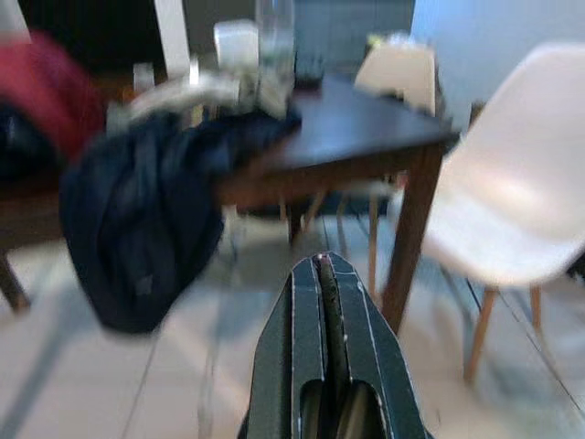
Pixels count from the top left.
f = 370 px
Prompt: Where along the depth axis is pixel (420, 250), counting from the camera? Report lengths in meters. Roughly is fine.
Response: About 0.77 meters.

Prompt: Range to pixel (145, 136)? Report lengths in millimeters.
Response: About 467 millimeters.

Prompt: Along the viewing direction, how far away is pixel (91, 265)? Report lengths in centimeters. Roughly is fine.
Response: About 47 centimeters.

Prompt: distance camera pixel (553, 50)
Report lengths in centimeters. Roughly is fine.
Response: About 91 centimeters.

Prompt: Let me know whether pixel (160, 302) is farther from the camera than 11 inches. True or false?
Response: True.

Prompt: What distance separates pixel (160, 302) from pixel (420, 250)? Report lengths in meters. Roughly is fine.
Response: About 0.51 meters.

